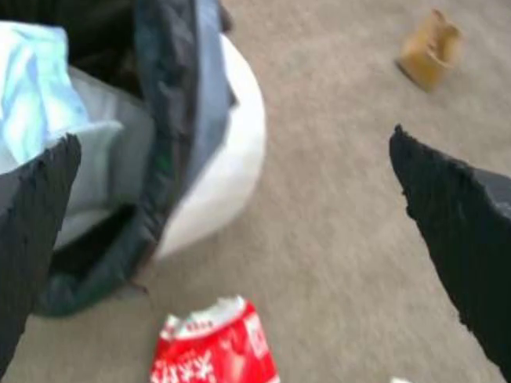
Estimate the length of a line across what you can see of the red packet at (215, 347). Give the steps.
Physical size ≈ 14.4 cm
Opposite edges: (157, 347), (268, 347)
Size in pixels = 268 - 157 = 111 px
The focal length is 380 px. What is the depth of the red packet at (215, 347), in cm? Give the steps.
Depth = focal length · physical size / size in pixels = 380 · 14.4 / 111 = 49.3 cm
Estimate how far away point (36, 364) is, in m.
0.447
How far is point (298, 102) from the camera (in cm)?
76.8
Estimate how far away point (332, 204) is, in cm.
66.0
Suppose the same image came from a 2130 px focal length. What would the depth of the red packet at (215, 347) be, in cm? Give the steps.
Depth = focal length · physical size / size in pixels = 2130 · 14.4 / 111 = 276.3 cm
